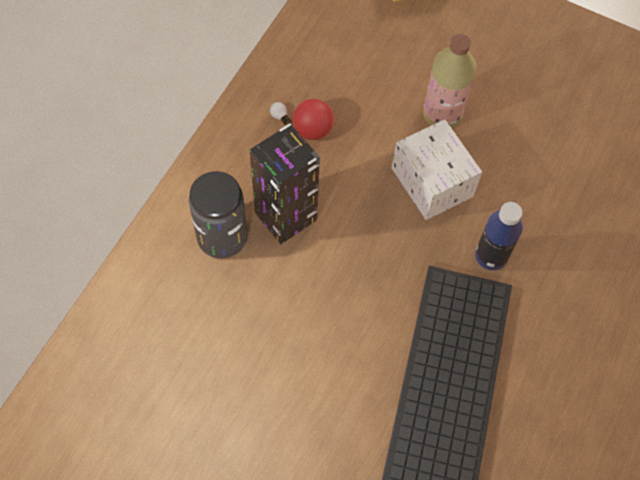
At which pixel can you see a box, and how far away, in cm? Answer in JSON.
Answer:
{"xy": [435, 169], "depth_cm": 143.4}

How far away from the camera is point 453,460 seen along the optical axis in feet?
4.299

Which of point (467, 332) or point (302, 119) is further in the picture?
point (302, 119)

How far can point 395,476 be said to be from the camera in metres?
1.299

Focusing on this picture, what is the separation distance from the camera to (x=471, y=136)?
1557 millimetres

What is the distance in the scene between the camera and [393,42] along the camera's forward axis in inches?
64.37

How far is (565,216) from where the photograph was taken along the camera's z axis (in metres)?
1.497

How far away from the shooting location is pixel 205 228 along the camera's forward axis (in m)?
1.356

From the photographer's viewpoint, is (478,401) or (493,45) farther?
(493,45)

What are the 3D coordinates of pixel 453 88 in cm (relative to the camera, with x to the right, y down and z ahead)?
(20.7, -23.4, 145.4)

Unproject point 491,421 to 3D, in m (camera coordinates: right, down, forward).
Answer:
(0.247, 0.261, 1.352)

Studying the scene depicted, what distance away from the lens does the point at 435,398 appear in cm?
134.8

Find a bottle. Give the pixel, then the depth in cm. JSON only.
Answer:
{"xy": [499, 237], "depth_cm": 135.7}

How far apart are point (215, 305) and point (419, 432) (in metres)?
0.357

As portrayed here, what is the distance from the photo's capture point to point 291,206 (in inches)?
54.10

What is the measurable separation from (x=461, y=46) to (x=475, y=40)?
0.256 metres

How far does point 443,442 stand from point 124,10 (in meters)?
1.551

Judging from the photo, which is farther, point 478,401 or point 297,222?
point 297,222

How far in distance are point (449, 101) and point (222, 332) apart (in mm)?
507
